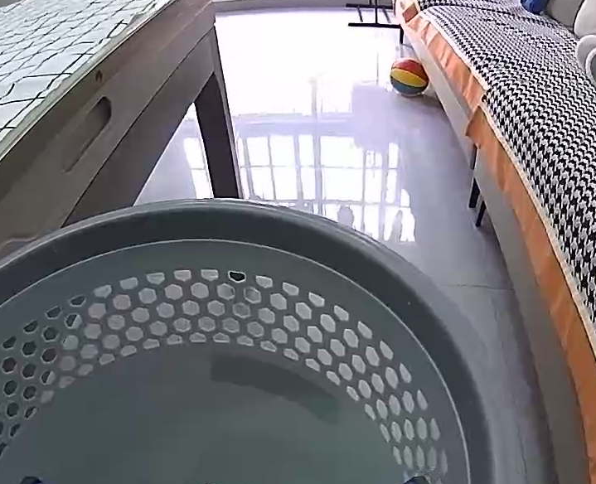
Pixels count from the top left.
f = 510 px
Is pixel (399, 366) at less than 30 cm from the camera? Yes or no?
Yes.
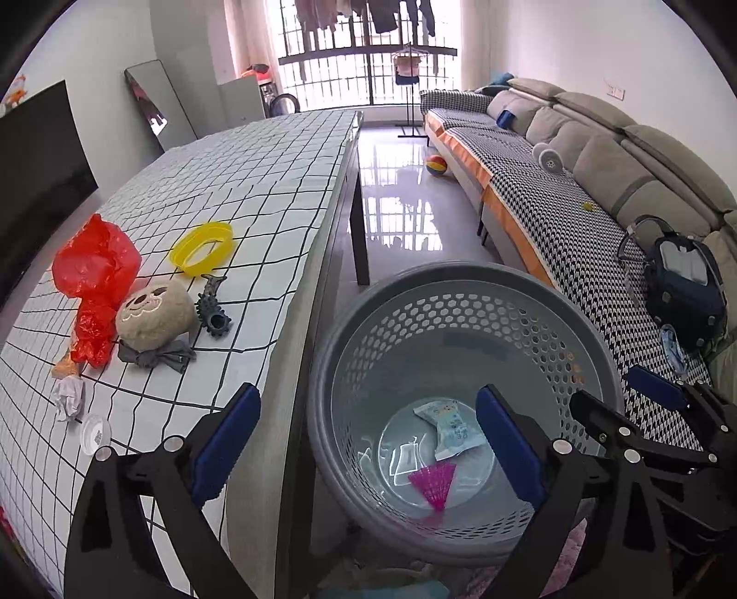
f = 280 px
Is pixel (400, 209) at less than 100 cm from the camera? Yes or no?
No.
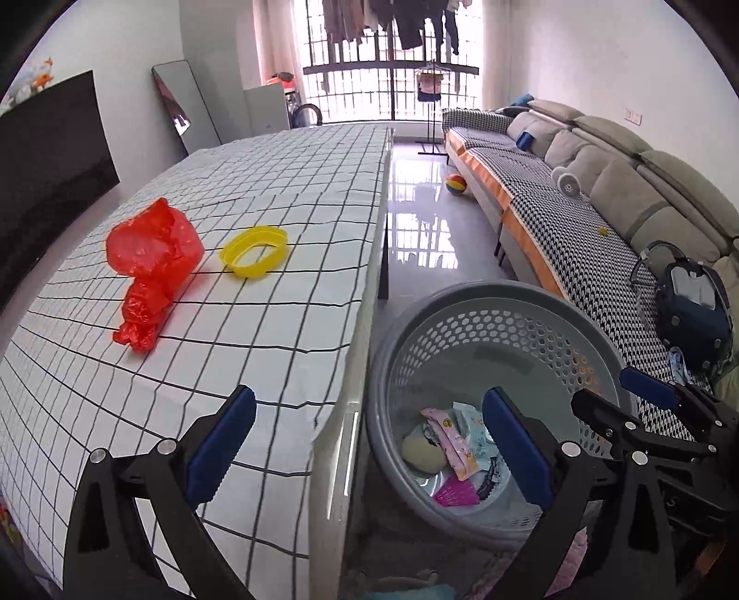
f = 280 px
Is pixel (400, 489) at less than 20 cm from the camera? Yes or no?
Yes.
